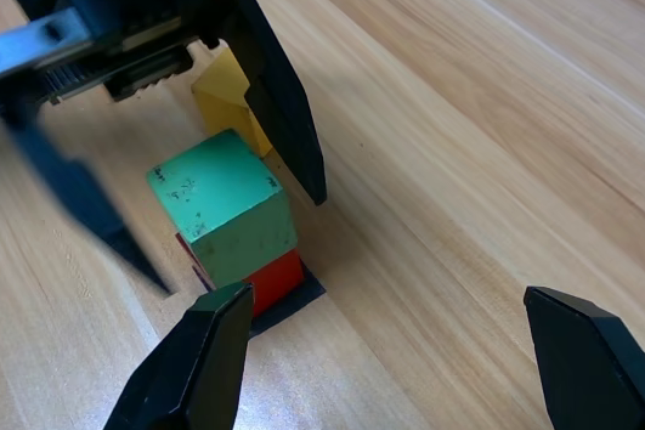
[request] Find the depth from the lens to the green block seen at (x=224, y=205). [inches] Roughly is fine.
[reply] Roughly 7 inches.
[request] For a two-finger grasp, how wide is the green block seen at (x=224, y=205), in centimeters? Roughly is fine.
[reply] That'd be about 4 centimeters.
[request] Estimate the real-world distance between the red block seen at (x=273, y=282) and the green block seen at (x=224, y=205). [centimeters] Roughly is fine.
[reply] About 6 centimeters apart.
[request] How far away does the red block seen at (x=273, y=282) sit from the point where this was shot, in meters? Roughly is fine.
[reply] Close to 0.23 meters.
